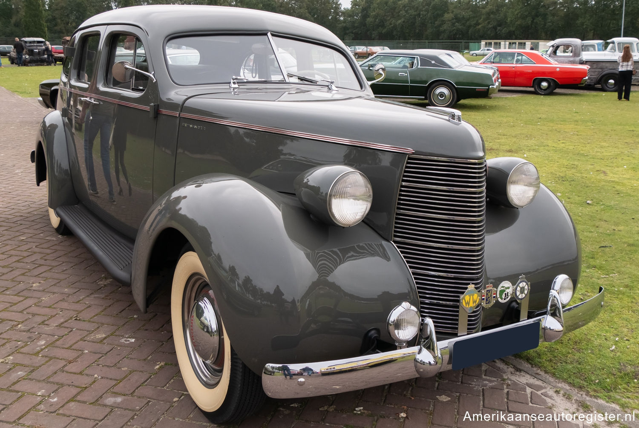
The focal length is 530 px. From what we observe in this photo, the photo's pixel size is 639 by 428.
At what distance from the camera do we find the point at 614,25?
6200cm

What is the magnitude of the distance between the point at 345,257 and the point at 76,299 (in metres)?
2.34

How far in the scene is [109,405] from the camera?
8.40ft

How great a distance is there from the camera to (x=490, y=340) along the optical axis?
2219mm

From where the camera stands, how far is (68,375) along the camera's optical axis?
2.79 meters

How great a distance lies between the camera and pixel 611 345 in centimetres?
317

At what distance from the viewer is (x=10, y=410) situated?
8.20ft

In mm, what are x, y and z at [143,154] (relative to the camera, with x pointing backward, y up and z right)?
(-3363, 376, -1113)

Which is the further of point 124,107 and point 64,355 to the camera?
point 124,107

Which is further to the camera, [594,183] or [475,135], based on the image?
[594,183]

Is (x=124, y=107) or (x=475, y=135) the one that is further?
(x=124, y=107)

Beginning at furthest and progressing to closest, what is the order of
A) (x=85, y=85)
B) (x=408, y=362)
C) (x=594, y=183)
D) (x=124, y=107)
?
(x=594, y=183) > (x=85, y=85) > (x=124, y=107) > (x=408, y=362)

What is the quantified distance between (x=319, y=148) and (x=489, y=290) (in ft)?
3.42

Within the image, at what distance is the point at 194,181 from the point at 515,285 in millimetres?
1630

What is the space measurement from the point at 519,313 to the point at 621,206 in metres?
4.08

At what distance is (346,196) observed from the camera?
7.30ft

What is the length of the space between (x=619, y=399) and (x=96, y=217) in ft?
12.3

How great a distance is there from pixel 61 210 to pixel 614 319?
167 inches

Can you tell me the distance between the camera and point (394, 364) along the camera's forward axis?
2.03m

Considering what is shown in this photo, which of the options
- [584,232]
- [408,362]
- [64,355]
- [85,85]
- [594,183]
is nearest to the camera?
[408,362]

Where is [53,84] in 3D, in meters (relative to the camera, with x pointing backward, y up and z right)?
(-6.77, 1.65, -3.39)

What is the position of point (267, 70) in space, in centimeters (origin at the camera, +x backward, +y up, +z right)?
(-333, 90, -33)

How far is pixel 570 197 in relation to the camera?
6219mm
